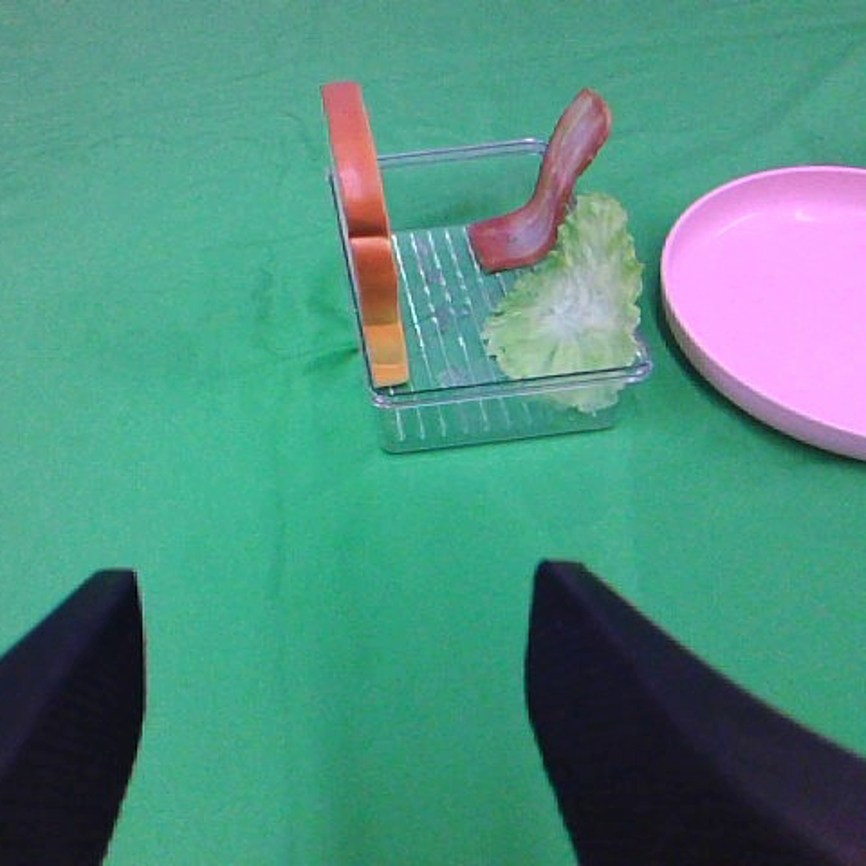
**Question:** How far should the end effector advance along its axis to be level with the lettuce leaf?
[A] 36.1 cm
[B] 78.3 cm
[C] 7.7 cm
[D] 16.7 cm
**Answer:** [A]

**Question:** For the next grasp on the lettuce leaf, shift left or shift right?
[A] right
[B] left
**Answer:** [A]

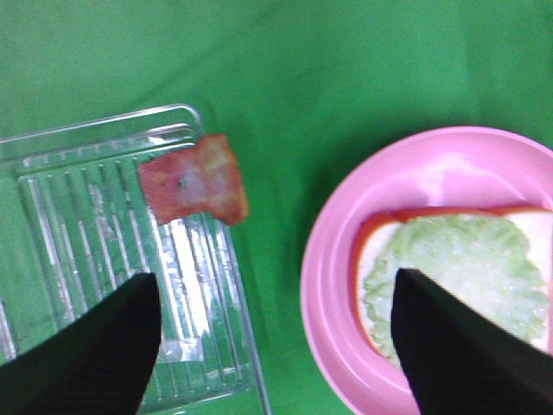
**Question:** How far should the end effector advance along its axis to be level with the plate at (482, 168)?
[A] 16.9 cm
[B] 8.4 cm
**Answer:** [A]

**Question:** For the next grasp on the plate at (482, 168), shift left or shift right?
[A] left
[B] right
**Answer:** [B]

